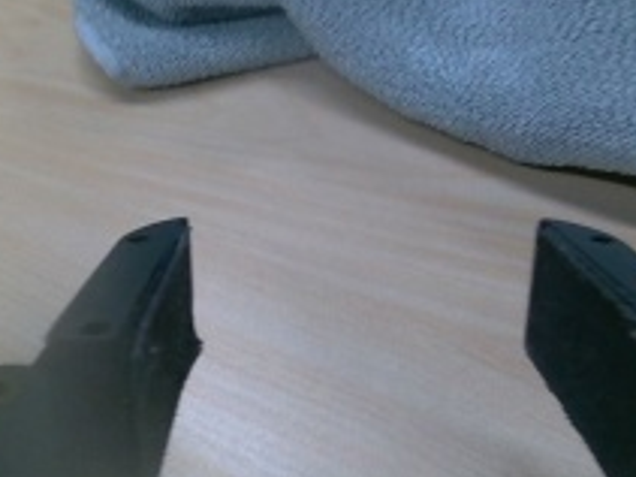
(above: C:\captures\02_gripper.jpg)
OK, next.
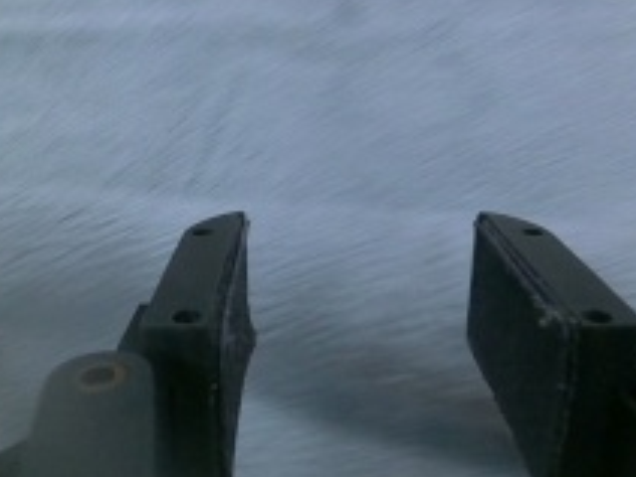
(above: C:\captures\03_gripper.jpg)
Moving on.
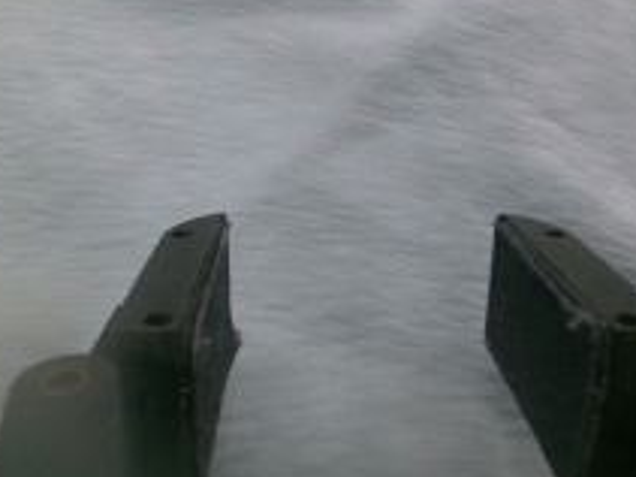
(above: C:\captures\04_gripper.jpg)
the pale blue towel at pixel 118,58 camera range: 0.17 m
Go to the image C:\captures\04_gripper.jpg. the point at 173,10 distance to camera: 0.18 m
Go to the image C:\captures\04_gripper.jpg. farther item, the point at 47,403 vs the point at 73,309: the point at 73,309
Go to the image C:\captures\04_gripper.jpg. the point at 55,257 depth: 0.14 m
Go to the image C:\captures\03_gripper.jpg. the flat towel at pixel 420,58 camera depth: 0.24 m
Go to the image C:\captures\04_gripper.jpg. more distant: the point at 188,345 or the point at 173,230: the point at 173,230
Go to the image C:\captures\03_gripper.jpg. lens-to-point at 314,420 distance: 0.17 m
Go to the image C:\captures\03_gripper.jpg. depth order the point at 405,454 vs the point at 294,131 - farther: the point at 294,131
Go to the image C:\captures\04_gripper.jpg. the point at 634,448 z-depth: 0.07 m
